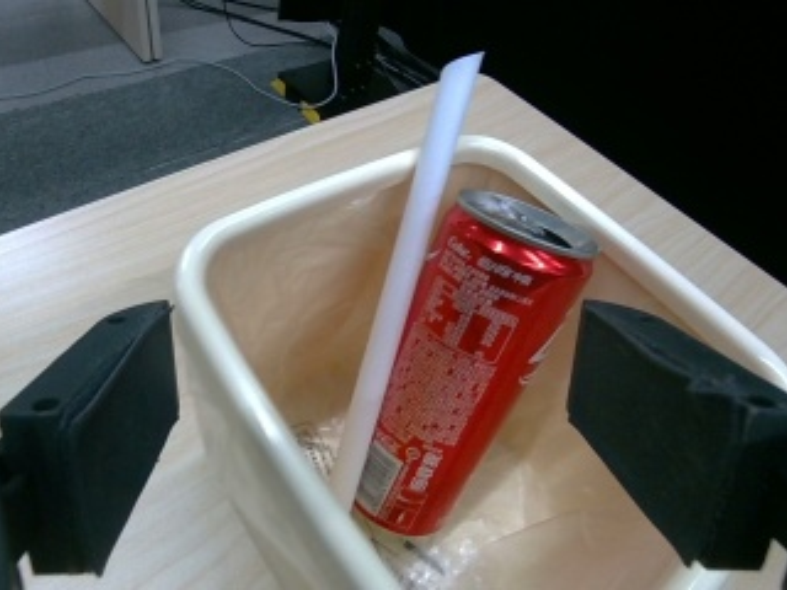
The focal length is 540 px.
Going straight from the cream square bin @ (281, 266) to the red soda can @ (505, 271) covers 8.0 cm.
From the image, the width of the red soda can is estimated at 4.9 cm.
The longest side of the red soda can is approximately 14.8 cm.
